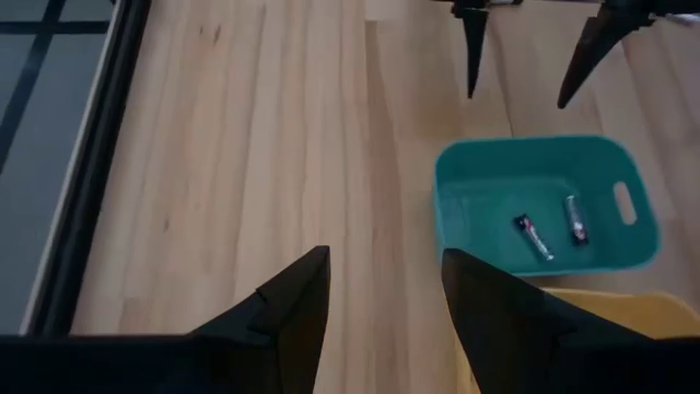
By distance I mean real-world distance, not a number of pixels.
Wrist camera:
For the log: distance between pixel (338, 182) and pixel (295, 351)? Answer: 26.1 centimeters.
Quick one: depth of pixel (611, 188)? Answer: 28.1 centimeters.
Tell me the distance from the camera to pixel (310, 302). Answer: 7.7 centimeters.
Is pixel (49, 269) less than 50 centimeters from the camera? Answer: Yep.
